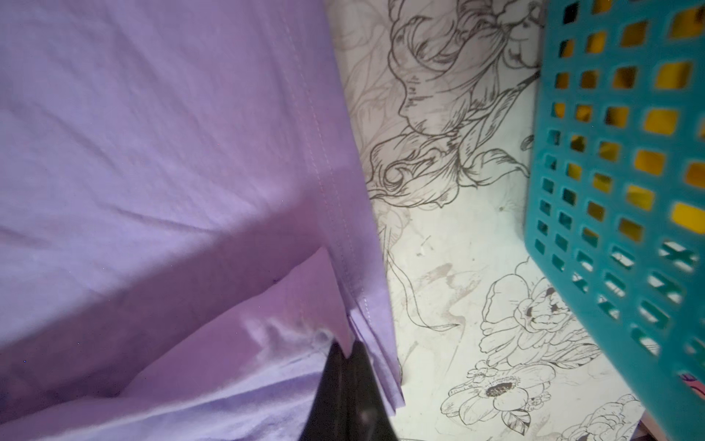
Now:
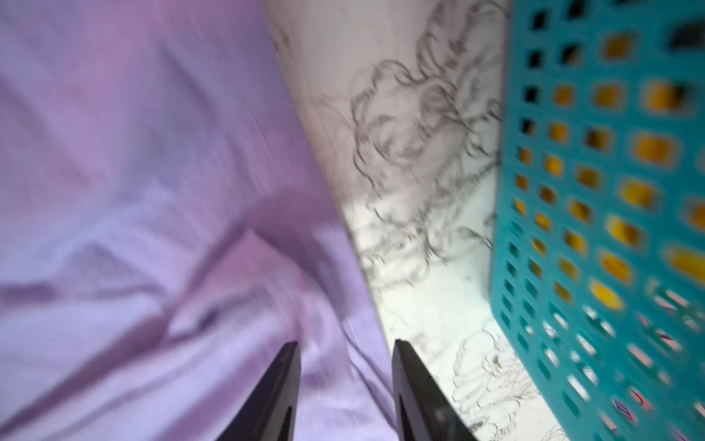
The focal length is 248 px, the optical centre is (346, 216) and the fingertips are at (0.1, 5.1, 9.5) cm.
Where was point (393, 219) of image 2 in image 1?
[425, 132]
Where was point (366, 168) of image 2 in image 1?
[400, 72]
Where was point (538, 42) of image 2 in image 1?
out of view
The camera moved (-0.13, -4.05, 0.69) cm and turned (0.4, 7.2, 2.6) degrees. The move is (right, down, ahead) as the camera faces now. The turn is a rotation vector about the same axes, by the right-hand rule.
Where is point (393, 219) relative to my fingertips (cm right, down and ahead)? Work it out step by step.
In image 1: (425, 132)
Lens distortion: small
With the camera's turn undone = (425, 132) rotated by (-0.4, -7.2, -2.6) degrees = (388, 134)
Shift in y = 134 - 219 = -85 px
Pixels from centre = 134 - 216 = -82 px
Depth = (focal length * move down - pixels from centre * move ahead) / shift = (248 * (-4.05) - (-82) * 0.69) / (-85) = (-1004.4 - (-56.58)) / (-85) = -947.82 / (-85) = 11.2 cm
Right of the camera = (x - centre x) * depth / focal length = (393 - 346) * 11.2 / 248 = 2.1 cm
Down from the camera = (y - centre y) * depth / focal length = (219 - 216) * 11.2 / 248 = 0.1 cm
Offset = (right, down, depth) - fingertips = (2.1, 0.1, 11.2) - (0.1, 5.1, 9.5) = (2.0, -5.0, 1.7) cm
Between the fingers? no
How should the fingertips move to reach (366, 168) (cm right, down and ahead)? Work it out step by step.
In image 1: (400, 72)
Lens distortion: small
With the camera's turn undone = (400, 72) rotated by (-0.4, -7.2, -2.6) degrees = (362, 75)
Shift in y = 75 - 168 = -93 px
Pixels from centre = 75 - 216 = -141 px
Depth = (focal length * move down - pixels from centre * move ahead) / shift = (248 * (-4.05) - (-141) * 0.69) / (-93) = (-1004.4 - (-97.29)) / (-93) = -907.11 / (-93) = 9.8 cm
Right of the camera ≈ 0.8 cm
Down from the camera ≈ -1.7 cm
Offset = (right, down, depth) - fingertips = (0.8, -1.7, 9.8) - (0.1, 5.1, 9.5) = (0.7, -6.8, 0.3) cm
Between the fingers? no
